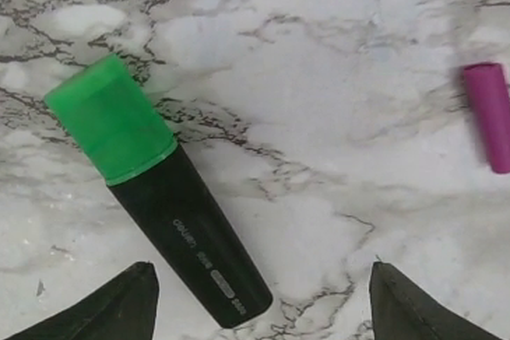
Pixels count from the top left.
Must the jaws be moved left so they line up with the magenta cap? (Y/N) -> N
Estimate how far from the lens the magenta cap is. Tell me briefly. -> The distance between the lens and the magenta cap is 18.0 centimetres.
